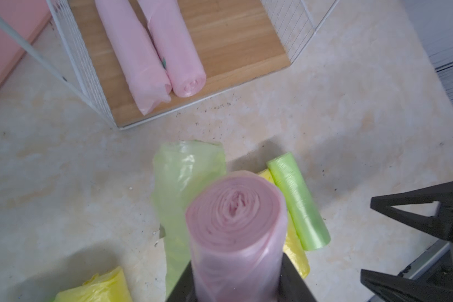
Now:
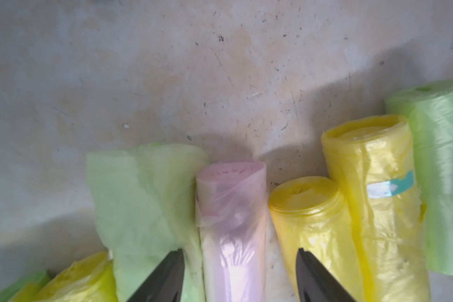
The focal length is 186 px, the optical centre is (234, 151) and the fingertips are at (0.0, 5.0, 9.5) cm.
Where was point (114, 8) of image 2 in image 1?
[130, 133]
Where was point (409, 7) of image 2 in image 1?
[269, 123]
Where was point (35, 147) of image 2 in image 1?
[74, 205]
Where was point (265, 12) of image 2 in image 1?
[204, 129]
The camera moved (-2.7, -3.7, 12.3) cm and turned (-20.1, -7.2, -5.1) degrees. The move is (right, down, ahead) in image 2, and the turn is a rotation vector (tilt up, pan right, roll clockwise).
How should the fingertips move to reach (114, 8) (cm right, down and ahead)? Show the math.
In image 1: (130, 133)
Lens distortion: small, but non-square pixels can throw off triangulation
Depth by eye ≈ 11.8 cm
Right of the camera ≈ -7.6 cm
Down from the camera ≈ -8.5 cm
Offset = (right, down, depth) - fingertips = (-7.6, -8.5, 11.8) - (0.0, 5.0, 9.5) = (-7.6, -13.5, 2.3) cm
Between the fingers? no
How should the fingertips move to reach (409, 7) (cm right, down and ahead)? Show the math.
In image 1: (269, 123)
Lens distortion: small
With the camera's turn undone = (269, 123) rotated by (20.1, 7.2, 5.1) degrees = (306, 52)
Shift in x = 306 - 409 = -103 px
Pixels from centre = 306 - 234 = 72 px
Depth = (focal length * move right - pixels from centre * move ahead) / shift = (186 * (-2.7) - 72 * 12.3) / (-103) = (-502.2 - 885.6) / (-103) = -1387.8 / (-103) = 13.5 cm
Right of the camera ≈ 12.6 cm
Down from the camera ≈ -9.8 cm
Offset = (right, down, depth) - fingertips = (12.6, -9.8, 13.5) - (0.0, 5.0, 9.5) = (12.6, -14.8, 4.0) cm
Between the fingers? no
